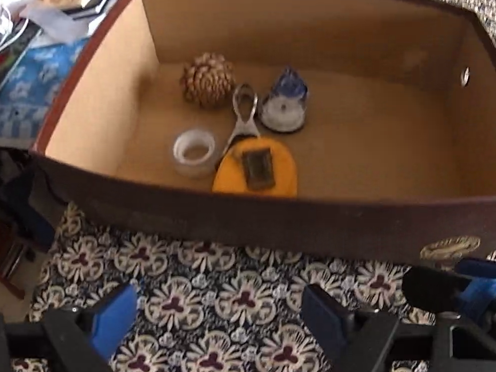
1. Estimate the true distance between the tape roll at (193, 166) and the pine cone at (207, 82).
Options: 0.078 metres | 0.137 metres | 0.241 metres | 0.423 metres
0.078 metres
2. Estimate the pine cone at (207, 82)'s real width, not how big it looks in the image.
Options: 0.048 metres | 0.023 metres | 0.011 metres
0.048 metres
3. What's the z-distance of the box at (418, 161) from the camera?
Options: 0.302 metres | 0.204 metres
0.302 metres
